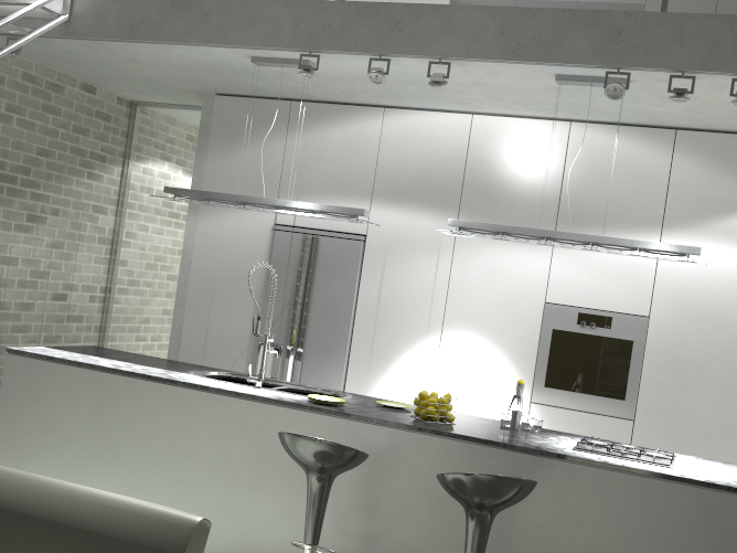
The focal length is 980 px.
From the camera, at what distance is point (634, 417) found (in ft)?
21.6

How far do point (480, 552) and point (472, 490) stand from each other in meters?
0.35

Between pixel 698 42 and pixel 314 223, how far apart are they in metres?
3.22

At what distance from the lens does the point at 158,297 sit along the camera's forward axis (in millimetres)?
8552

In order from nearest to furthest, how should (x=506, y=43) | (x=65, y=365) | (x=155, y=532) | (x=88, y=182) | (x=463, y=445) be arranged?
(x=155, y=532), (x=463, y=445), (x=506, y=43), (x=65, y=365), (x=88, y=182)

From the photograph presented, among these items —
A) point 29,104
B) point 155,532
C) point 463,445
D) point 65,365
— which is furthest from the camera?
point 29,104

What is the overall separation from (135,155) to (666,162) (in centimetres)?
462

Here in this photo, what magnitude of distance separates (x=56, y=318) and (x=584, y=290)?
4.33 metres

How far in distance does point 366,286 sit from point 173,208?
2.25 m

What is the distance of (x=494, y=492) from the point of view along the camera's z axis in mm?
4264

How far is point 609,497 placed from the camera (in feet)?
15.5

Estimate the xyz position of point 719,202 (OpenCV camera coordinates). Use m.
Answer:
(2.30, -0.48, 6.43)

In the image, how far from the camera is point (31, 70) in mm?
7477

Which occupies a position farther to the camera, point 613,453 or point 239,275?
point 239,275

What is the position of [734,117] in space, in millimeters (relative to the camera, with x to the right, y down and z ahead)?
(2243, -974, 6040)

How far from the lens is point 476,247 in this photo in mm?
6959

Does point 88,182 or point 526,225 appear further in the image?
point 88,182

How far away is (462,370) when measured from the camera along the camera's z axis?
6.94 meters

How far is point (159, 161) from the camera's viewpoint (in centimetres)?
862

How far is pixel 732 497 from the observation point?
4542 millimetres

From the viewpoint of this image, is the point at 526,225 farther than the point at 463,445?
Yes

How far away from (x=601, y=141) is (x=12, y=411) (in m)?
4.21

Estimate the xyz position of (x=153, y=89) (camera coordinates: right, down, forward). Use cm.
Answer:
(-175, -152, 801)
